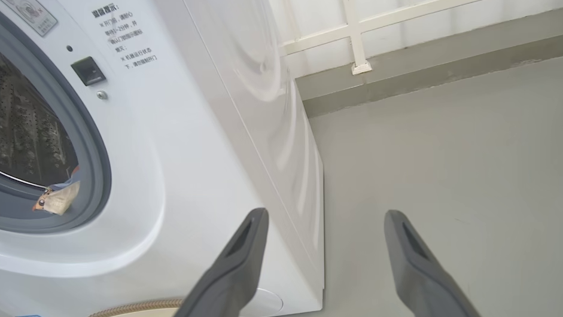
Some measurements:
**Question:** Need depth of the surface at column 490, row 6 from the camera. Roughly is fine. Use a full sentence.
**Answer:** Seen from the camera, the surface at column 490, row 6 lies at a depth of 95 cm.

**Question:** What's the camera depth reading for the surface at column 470, row 50? Roughly is fine. Use a full sentence.
**Answer:** In camera coordinates, the surface at column 470, row 50 has a depth of 89 cm.

**Question:** Which is nearer to us in this shot, the surface at column 422, row 52 or the surface at column 78, row 239? Use a full sentence.
**Answer:** Of the surface at column 78, row 239 and the surface at column 422, row 52, the one nearer the lens is the surface at column 78, row 239.

**Question:** What depth would a depth sensor at the camera report for the surface at column 85, row 25? Roughly is fine. Use a full sentence.
**Answer:** From the viewpoint of this photo, the surface at column 85, row 25 is 24 cm away.

**Question:** The surface at column 375, row 305 — depth? Roughly is fine. Use a full sentence.
**Answer:** From where the picture was taken, the surface at column 375, row 305 is about 46 cm away.

**Question:** how far between the surface at column 490, row 6 and the surface at column 470, row 50
Roughly is fine. Use a full sentence.
**Answer:** A string stretched from the surface at column 490, row 6 to the surface at column 470, row 50 would measure 22 cm.

**Question:** Measure the straight-line distance from the surface at column 375, row 305 to the surface at column 85, row 25. Roughly is fine. Use a full sentence.
**Answer:** In the real scene, the surface at column 375, row 305 and the surface at column 85, row 25 are separated by 50 cm, point to point.

